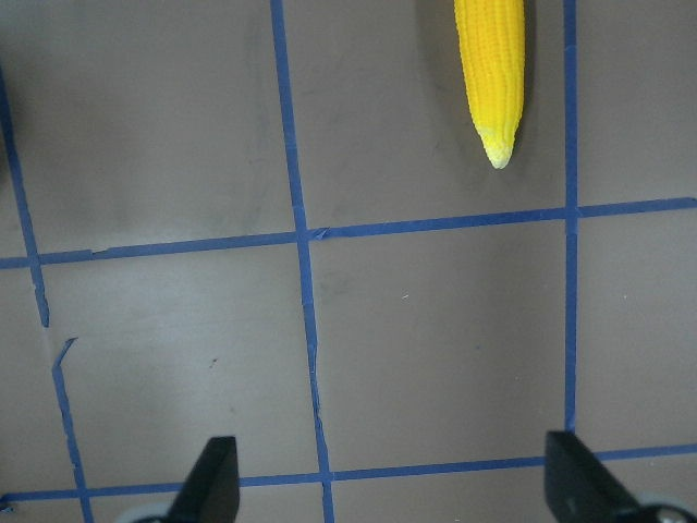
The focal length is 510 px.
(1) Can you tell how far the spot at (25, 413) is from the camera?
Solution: approximately 48.8 cm
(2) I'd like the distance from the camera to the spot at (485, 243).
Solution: approximately 44.7 cm
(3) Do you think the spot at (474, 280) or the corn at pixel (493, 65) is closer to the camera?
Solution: the corn at pixel (493, 65)
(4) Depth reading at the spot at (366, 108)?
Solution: approximately 42.4 cm
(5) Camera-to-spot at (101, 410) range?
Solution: approximately 48.6 cm
